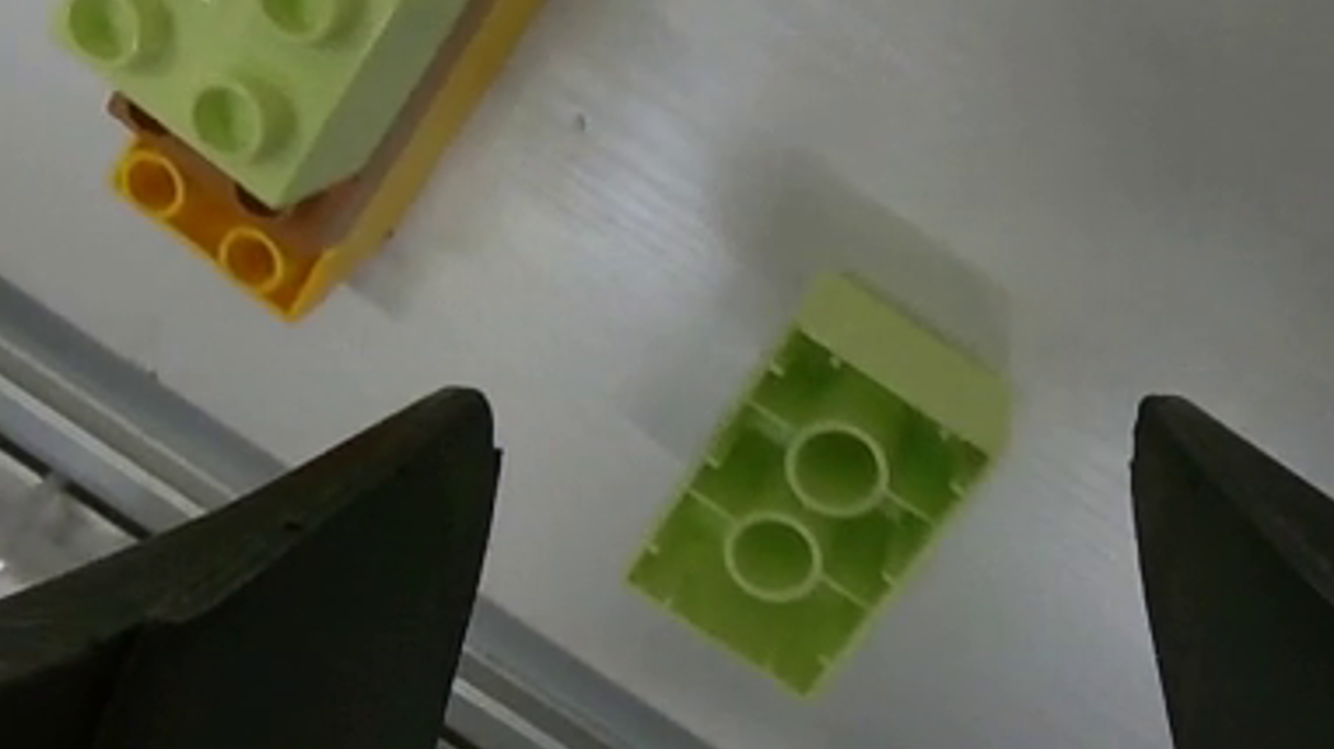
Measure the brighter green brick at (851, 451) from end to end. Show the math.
Physical size ≈ 4.9 cm
Edges: (726, 642), (928, 335)
Apparent size = sqrt((928 - 726)^2 + (642 - 335)^2) = 367 px
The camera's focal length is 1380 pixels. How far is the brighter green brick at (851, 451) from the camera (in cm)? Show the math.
Depth = focal length * physical size / apparent size = 1380 * 4.9 / 367 = 18.4 cm
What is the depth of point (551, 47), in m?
0.186
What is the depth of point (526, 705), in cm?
22.3
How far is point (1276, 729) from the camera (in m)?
0.096
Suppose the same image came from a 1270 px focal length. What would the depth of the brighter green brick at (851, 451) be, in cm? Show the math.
Depth = focal length * physical size / apparent size = 1270 * 4.9 / 367 = 17.0 cm
